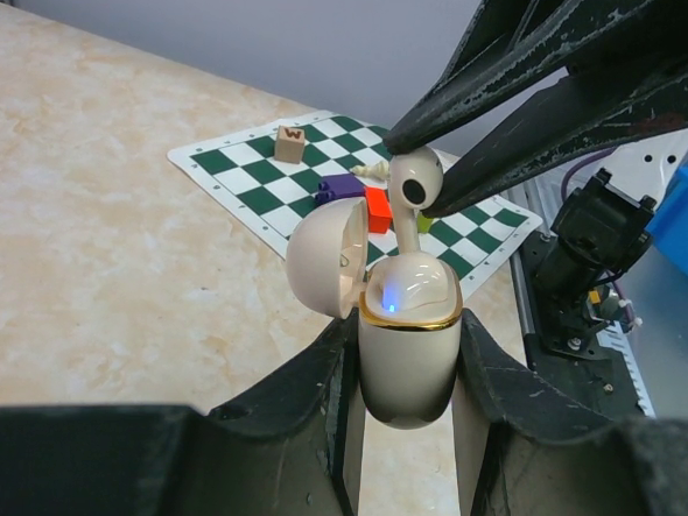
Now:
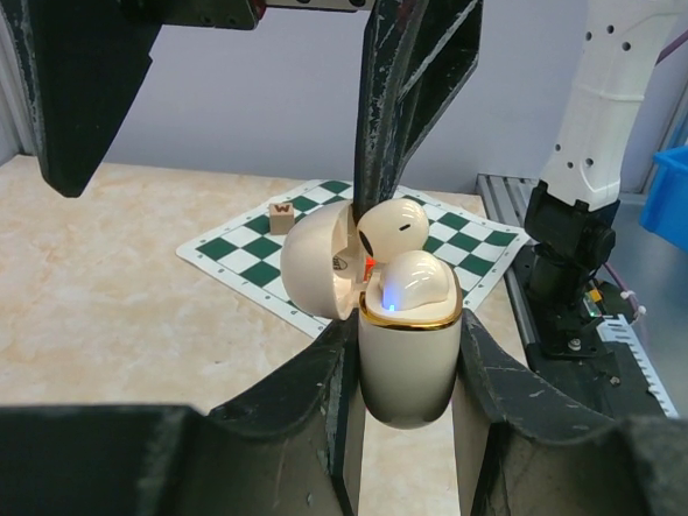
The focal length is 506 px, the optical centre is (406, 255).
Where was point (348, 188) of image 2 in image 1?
[361, 128]
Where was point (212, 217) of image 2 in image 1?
[212, 125]
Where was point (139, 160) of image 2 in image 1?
[130, 40]
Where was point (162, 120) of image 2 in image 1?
[169, 3]
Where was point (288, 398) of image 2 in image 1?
on the gripper
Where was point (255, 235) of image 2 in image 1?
[258, 157]
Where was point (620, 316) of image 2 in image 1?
[616, 323]
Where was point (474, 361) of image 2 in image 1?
on the gripper
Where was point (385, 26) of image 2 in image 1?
moved
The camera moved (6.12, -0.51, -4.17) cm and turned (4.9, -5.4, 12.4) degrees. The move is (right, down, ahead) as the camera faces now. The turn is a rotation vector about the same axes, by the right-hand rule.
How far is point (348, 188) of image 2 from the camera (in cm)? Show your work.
In image 1: (361, 128)
Lens distortion: small
Corrected for the turn = (361, 128) rotated by (-4.9, 5.4, -12.4) degrees = (388, 181)
Shift in x = 388 - 348 = 40 px
Pixels from centre = 388 - 406 = -18 px
Depth = (focal length * move right - pixels from centre * move ahead) / shift = (506 * 6.12 - (-18) * (-4.17)) / 40 = (3096.72 - 75.06) / 40 = 3021.66 / 40 = 75.5 cm
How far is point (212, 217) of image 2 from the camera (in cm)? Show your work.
In image 1: (212, 125)
Lens distortion: small
Corrected for the turn = (212, 125) rotated by (-4.9, 5.4, -12.4) degrees = (249, 211)
Shift in x = 249 - 212 = 37 px
Pixels from centre = 249 - 406 = -157 px
Depth = (focal length * move right - pixels from centre * move ahead) / shift = (506 * 6.12 - (-157) * (-4.17)) / 37 = (3096.72 - 654.69) / 37 = 2442.03 / 37 = 66.0 cm
